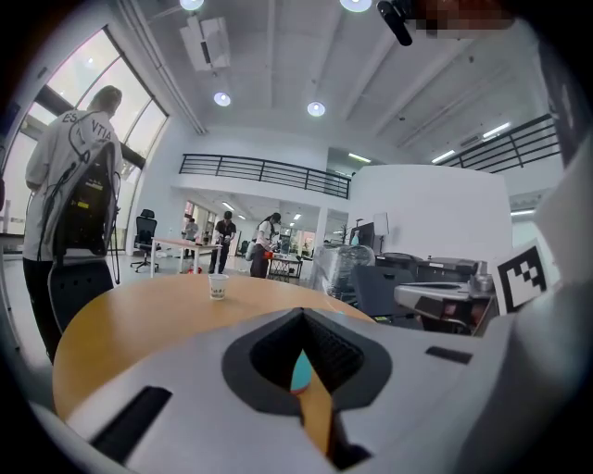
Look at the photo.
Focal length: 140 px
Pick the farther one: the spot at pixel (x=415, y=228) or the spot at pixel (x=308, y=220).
I'd go with the spot at pixel (x=308, y=220).
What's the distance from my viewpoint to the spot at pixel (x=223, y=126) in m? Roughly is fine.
4.0 m, roughly.
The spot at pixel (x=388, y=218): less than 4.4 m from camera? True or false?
True.
